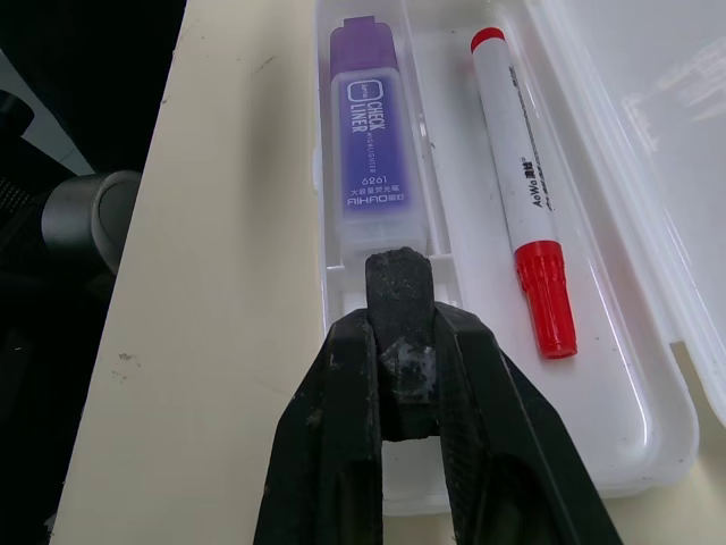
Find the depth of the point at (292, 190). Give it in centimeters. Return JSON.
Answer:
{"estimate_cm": 16.7}
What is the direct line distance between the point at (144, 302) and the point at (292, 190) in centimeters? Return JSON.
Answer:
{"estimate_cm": 6.5}
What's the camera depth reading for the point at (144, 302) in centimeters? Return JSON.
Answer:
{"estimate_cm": 15.1}
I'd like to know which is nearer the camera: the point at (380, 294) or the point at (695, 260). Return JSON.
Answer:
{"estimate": "point at (380, 294)"}
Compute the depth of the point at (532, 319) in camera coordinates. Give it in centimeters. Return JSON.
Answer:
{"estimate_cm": 13.2}
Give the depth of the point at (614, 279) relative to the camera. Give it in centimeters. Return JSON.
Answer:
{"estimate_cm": 13.4}
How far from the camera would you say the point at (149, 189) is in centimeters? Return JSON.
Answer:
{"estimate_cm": 17.4}
